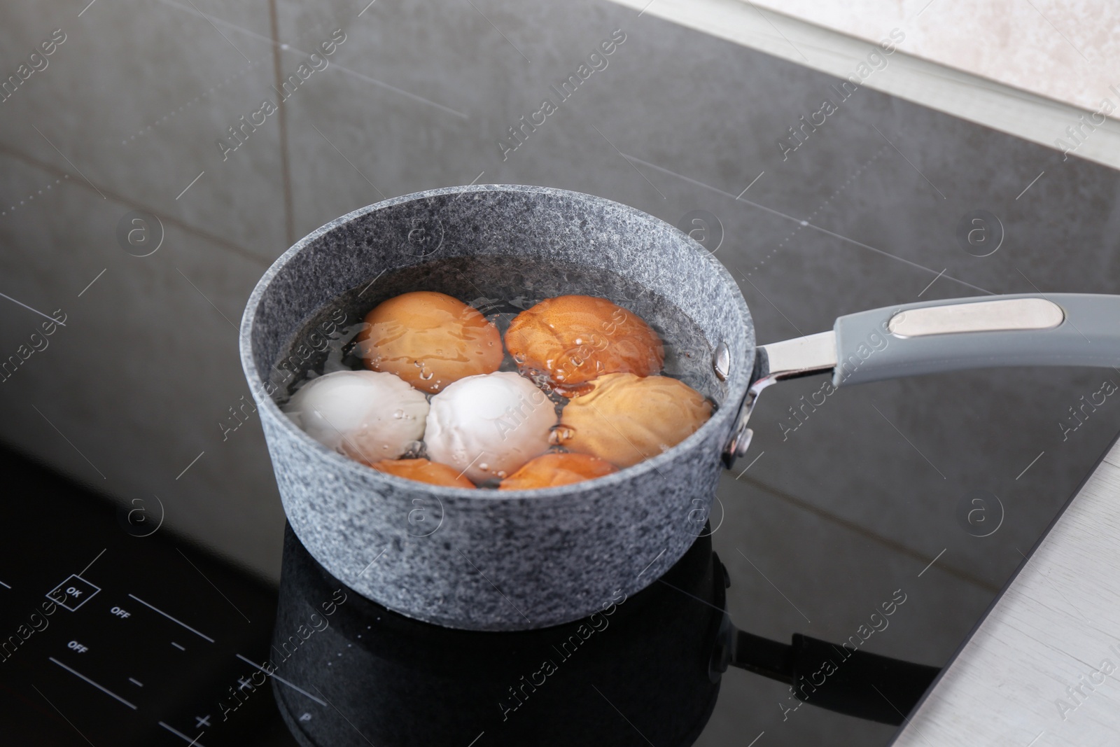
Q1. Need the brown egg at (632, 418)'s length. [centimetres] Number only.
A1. 5.4

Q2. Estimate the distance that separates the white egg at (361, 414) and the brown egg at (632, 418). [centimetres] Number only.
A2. 9.3

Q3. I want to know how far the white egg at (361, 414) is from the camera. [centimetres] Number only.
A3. 48.3

